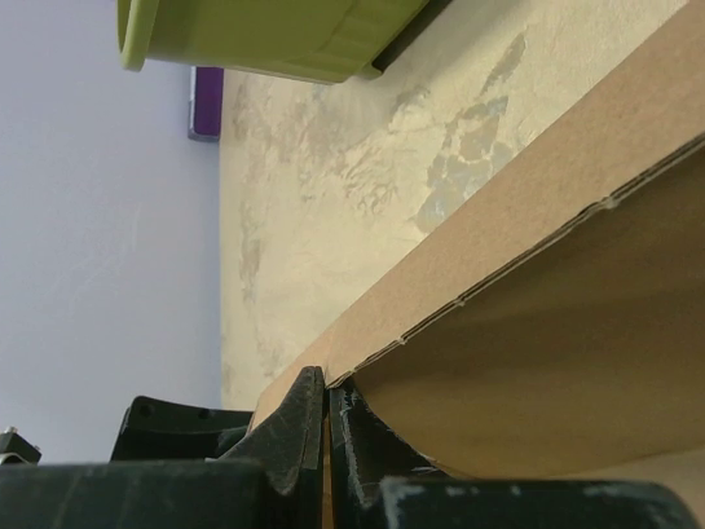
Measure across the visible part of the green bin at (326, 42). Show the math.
Real size ≈ 15.7 cm
Edge pixels: (119, 41), (390, 41)
Size in the image = 390 - 119 = 271 px
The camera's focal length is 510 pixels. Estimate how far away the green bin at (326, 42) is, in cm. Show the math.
Distance from the camera = focal length · real size / size in the image = 510 · 15.7 / 271 = 29.5 cm
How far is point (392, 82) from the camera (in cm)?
34.4
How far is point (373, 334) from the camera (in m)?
0.115
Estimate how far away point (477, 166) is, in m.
0.270
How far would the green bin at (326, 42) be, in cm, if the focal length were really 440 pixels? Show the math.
Distance from the camera = focal length · real size / size in the image = 440 · 15.7 / 271 = 25.5 cm
